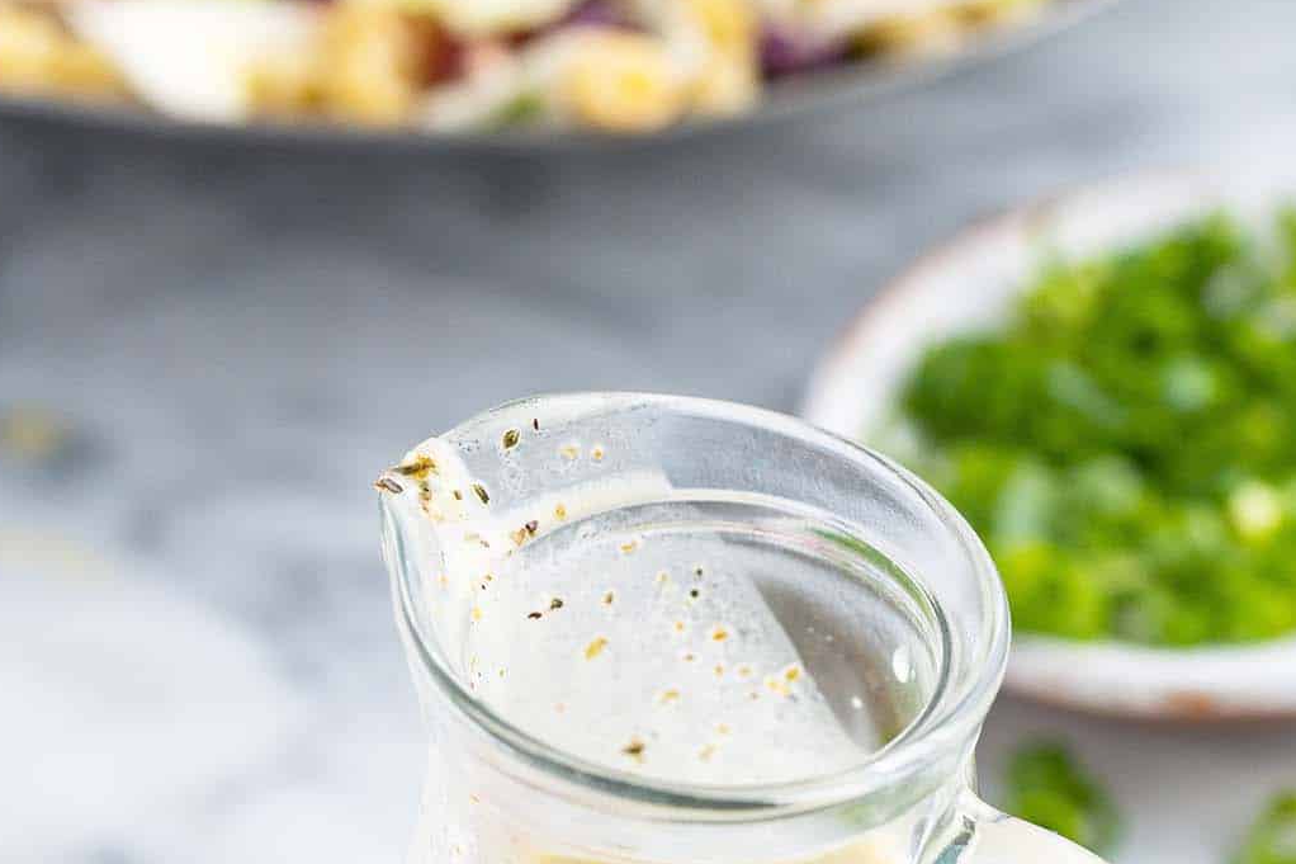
1. Tell me the distance between the camera and the pitcher rim located at column 733, row 802. I need it in mm. A rough figure will do.
approximately 396 millimetres
2. Is the spot at pixel column 731, row 628 out past 200 millimetres from the camera?
yes
3. Does the spot at pixel column 1235, row 681 lie farther from the camera than the spot at pixel column 431, row 586?
yes
4. Given 320 millimetres, is the spot at pixel column 575, row 565 nearer the camera than that?
no
